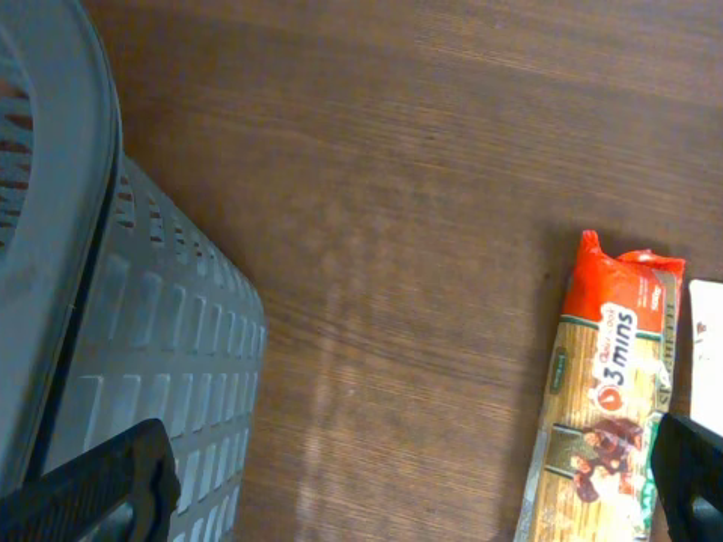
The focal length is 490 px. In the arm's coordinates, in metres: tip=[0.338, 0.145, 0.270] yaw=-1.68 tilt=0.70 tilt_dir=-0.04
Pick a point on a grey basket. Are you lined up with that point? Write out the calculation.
Grey basket: at (154, 359)
Going straight down, the gripper lands at: (434, 406)
Error right in the picture ≈ -0.106 m
Error up in the picture ≈ 0.023 m
Picture right, in the arm's axes = (cos(yaw), sin(yaw)) = (cos(-1.68), sin(-1.68)) = (-0.109, -0.994)
Picture up, in the arm's axes = (-sin(yaw), cos(yaw)) = (0.994, -0.109)
Move = error right · picture right + error up · picture up = -0.106 · (-0.109, -0.994) + 0.023 · (0.994, -0.109) = (0.034, 0.103) m
Target = tip + move = (0.338, 0.145) + (0.034, 0.103) = (0.372, 0.248) m
Length of the move = √(0.034² + 0.103²) = 0.108 m
Lined up (within 0.02 m)? 0.108 ≥ 0.02, so no
